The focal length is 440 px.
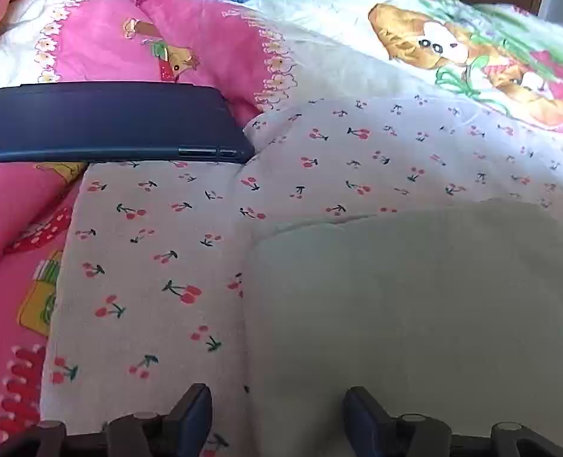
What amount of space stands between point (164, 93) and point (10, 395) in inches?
13.13

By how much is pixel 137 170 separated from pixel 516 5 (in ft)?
10.498

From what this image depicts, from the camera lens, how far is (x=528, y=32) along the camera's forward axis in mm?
815

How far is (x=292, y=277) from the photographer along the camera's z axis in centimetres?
17.8

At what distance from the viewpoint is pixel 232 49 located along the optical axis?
45.2 centimetres

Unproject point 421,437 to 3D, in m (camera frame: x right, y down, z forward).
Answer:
(0.031, 0.044, 0.085)

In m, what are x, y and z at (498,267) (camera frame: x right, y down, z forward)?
(0.101, 0.016, 0.187)

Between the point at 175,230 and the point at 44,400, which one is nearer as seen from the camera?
the point at 44,400

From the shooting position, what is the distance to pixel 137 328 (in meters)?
0.186

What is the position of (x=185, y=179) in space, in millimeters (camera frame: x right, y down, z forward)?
(-66, -35, 302)

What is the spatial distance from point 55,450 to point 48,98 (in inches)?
14.92

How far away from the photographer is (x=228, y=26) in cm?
46.3

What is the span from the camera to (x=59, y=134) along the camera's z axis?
316 mm

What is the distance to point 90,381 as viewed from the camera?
16.0 centimetres

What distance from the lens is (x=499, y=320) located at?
165mm

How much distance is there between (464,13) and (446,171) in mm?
710

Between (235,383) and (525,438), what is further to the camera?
(235,383)

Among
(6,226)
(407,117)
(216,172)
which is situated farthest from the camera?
(407,117)

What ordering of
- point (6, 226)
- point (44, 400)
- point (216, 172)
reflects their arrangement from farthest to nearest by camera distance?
point (216, 172)
point (6, 226)
point (44, 400)

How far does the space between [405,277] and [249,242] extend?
3.87 inches

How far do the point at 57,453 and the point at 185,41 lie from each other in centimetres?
50.1

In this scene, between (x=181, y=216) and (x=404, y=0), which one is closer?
(x=181, y=216)

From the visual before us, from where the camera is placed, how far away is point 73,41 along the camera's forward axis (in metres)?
0.416
